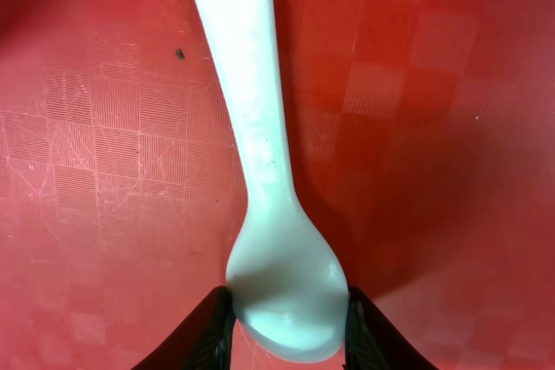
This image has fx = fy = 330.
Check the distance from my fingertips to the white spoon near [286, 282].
0.011 metres

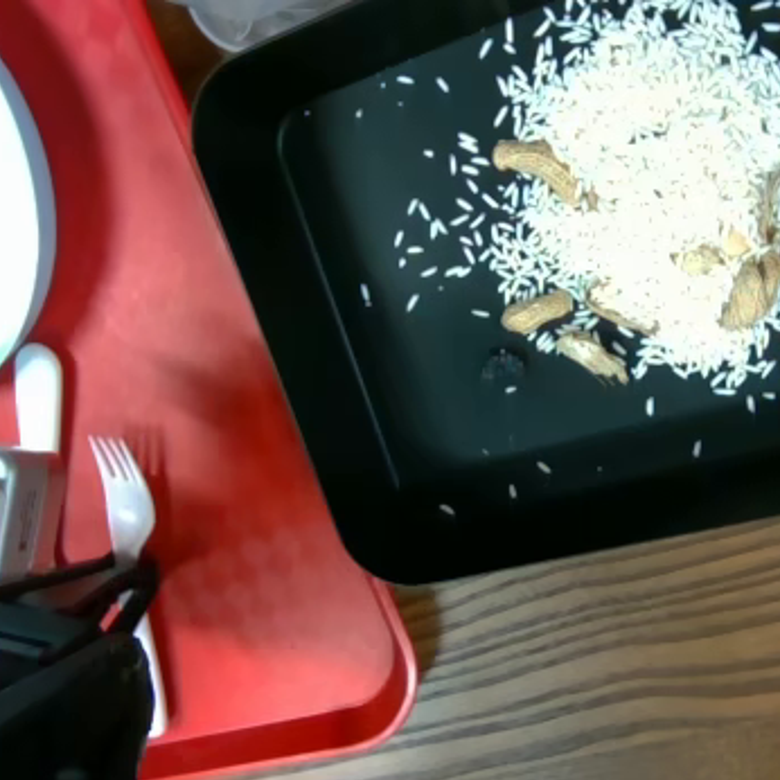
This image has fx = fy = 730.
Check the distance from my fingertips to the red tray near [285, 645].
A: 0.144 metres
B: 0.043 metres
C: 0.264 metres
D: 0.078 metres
C

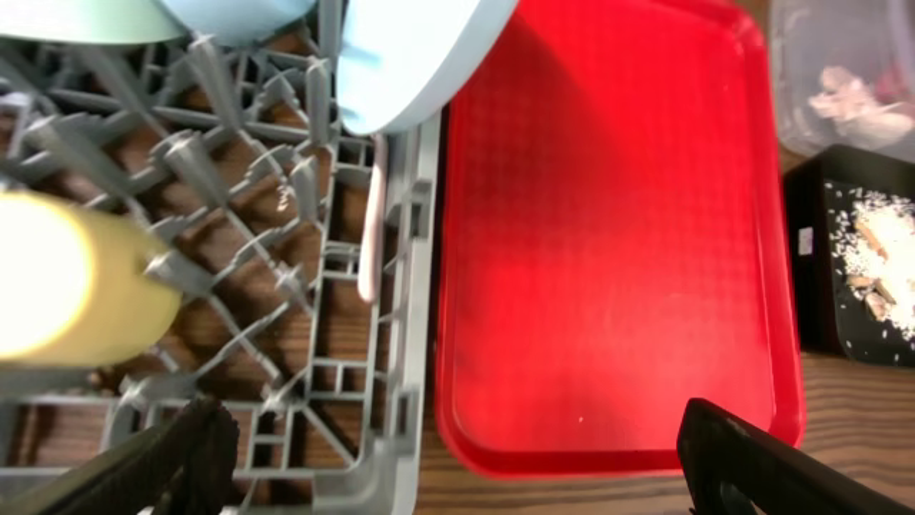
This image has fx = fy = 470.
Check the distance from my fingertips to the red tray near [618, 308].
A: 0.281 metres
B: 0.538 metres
A

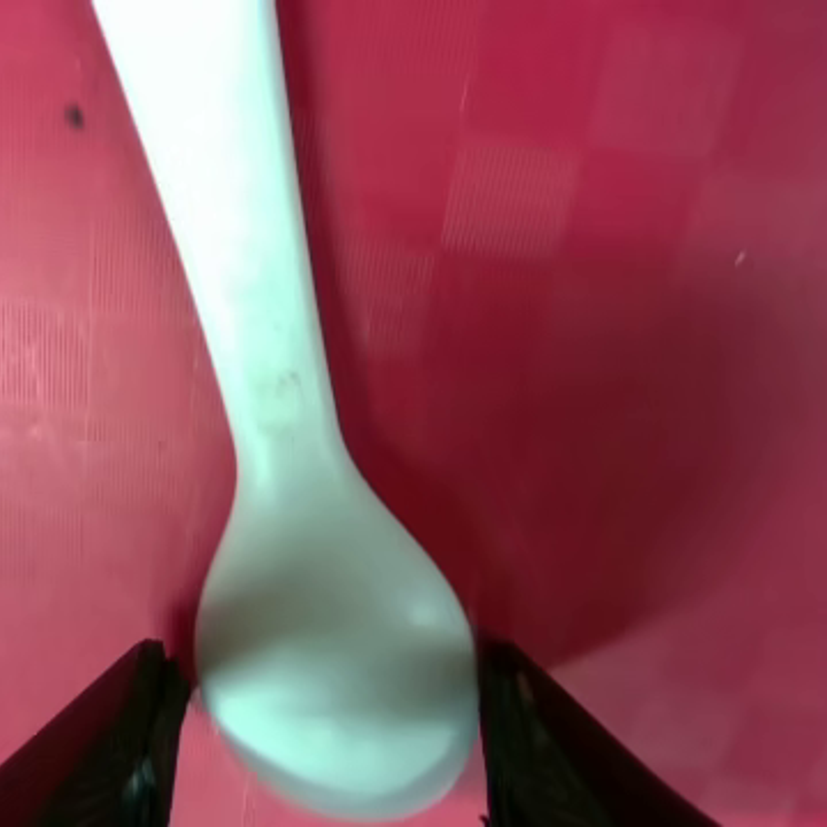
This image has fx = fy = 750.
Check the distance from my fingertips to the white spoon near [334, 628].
0.009 metres

